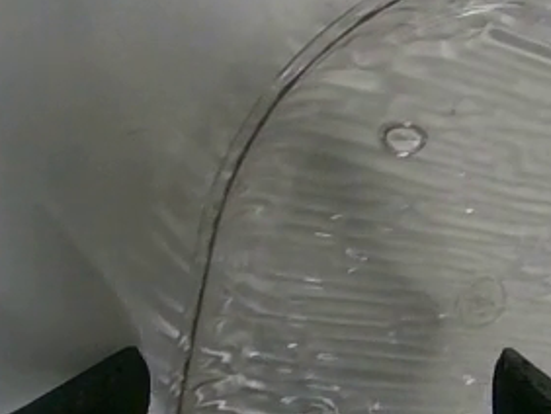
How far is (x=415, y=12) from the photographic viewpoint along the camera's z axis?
14.6 cm

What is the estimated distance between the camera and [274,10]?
0.139m

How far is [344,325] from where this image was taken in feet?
0.534

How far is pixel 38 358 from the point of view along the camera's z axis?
14.5 cm

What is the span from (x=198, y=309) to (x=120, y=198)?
0.027 metres

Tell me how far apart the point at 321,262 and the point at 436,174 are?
0.099 ft

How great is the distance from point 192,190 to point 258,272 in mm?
22

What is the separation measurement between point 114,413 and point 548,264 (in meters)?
0.104

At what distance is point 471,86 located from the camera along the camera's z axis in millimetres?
154

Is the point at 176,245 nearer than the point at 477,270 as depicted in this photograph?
Yes

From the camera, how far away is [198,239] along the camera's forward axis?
0.147 metres

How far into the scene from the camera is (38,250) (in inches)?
5.50

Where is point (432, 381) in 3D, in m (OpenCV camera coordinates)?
(0.037, 0.041, 0.174)

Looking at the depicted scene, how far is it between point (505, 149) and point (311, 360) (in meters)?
0.061

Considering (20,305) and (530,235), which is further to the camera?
(530,235)

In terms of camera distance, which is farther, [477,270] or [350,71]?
[477,270]

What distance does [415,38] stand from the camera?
0.485 feet

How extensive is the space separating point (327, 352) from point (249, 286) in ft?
0.081

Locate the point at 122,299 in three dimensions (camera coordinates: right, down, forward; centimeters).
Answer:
(-2.9, 1.8, 14.6)

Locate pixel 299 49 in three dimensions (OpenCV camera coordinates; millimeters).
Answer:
(5, -28, 142)

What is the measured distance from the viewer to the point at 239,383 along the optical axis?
0.159 metres
